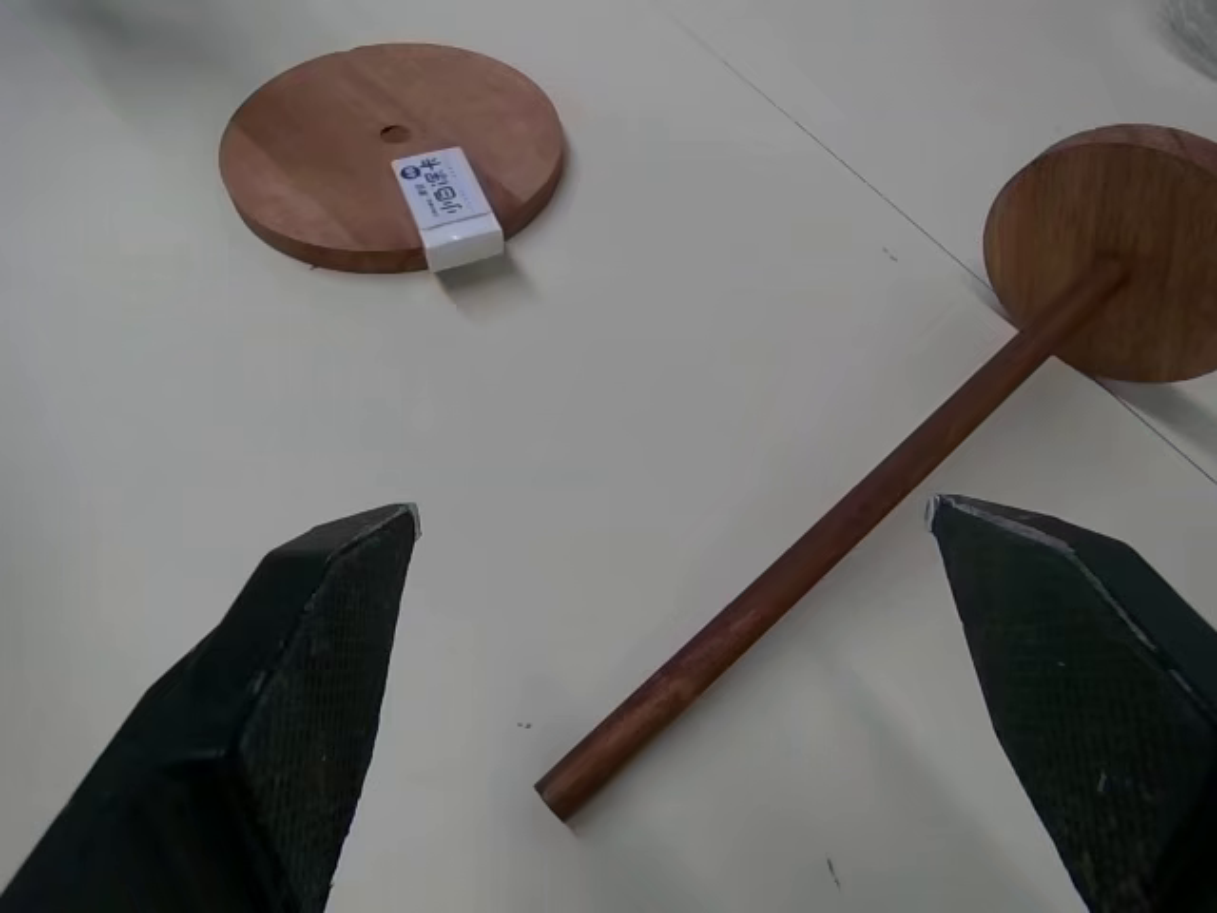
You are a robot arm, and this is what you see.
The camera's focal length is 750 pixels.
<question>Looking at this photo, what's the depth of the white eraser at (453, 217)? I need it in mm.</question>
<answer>around 273 mm</answer>
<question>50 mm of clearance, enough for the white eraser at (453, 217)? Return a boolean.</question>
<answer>true</answer>
